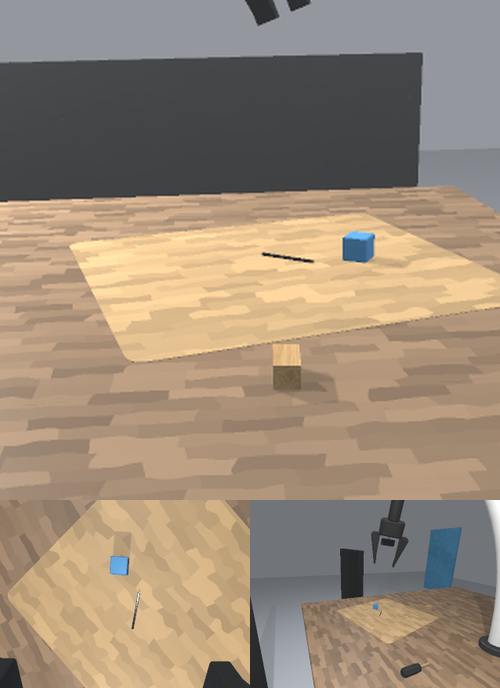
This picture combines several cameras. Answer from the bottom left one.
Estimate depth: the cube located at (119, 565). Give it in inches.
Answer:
around 10.6 in
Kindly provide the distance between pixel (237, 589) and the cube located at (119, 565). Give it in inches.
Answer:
around 6.4 in
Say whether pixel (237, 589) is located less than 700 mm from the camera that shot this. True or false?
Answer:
true
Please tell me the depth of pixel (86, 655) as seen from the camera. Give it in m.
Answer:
around 0.303 m
